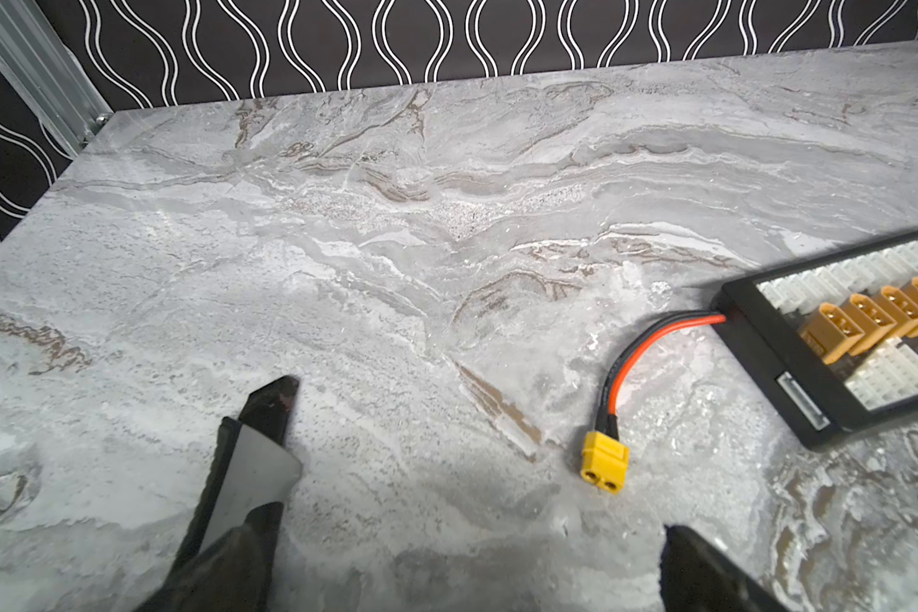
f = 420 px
From this photo, how wide is the yellow connector at (x=605, y=454)? Roughly is fine. Reply in plain English.
Answer:
In reality, the yellow connector at (x=605, y=454) is 16 millimetres wide.
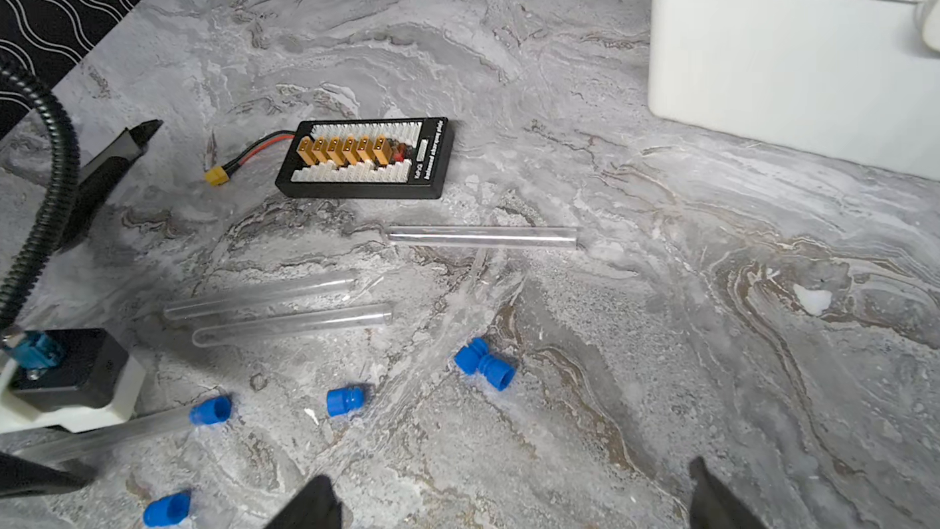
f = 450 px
From this photo, how wide is the black connector board at (x=377, y=159)? Roughly is fine. Reply in plain English.
Answer:
In reality, the black connector board at (x=377, y=159) is 69 millimetres wide.
